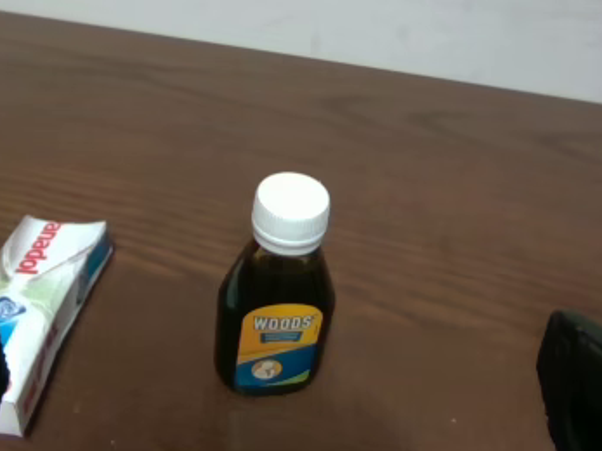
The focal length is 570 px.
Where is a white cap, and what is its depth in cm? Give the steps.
Location: (292, 195)
Edges: (290, 172), (290, 254)
Size in pixels = 254 - 172 = 82 px
Real size ≈ 3.3 cm
Depth = focal length * real size / size in pixels = 570 * 3.3 / 82 = 22.9 cm
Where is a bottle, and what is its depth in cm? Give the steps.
Location: (276, 299)
Edges: (224, 281), (331, 286)
Size in pixels = sqrt((331 - 224)^2 + (286 - 281)^2) = 107 px
Real size ≈ 4.6 cm
Depth = focal length * real size / size in pixels = 570 * 4.6 / 107 = 24.5 cm
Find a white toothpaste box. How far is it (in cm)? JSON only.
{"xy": [33, 287], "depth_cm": 27.3}
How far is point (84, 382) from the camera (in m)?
0.265
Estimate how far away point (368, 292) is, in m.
0.331
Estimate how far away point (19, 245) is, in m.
0.299
